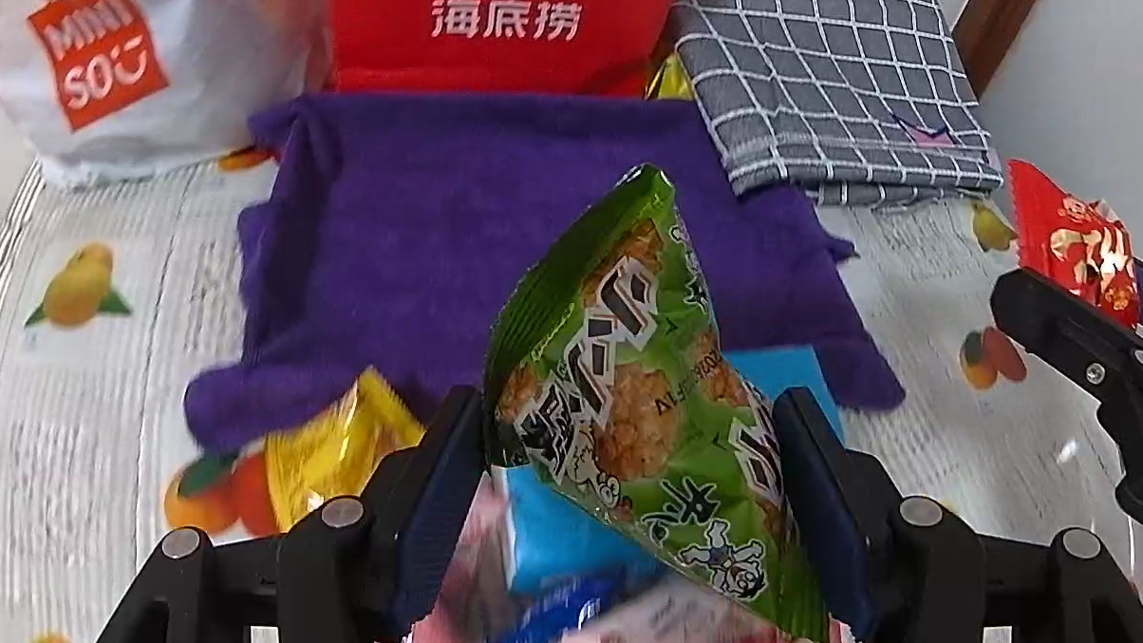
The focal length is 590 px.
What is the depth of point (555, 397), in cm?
9.7
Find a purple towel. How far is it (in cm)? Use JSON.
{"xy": [404, 217], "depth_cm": 33.5}
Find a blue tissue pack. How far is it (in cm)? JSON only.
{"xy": [552, 538], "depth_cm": 19.2}
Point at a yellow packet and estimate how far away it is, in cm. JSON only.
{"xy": [320, 461], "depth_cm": 20.0}
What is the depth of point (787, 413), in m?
0.10
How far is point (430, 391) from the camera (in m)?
0.24
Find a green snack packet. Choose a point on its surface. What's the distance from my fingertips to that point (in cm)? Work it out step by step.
Where the fingertips would meet: at (627, 400), depth ≈ 13.1 cm
Green snack packet: at (610, 384), depth ≈ 9.3 cm
Forward = object depth - fingertip depth = 9.3 - 13.1 = -3.8 cm
Right of the fingertips ≈ -0.3 cm
Down from the fingertips ≈ -1.3 cm
Distance = √(forward² + right² + down²) = √((-3.8)² + (-0.3)² + (-1.3)²) = 4.0 cm
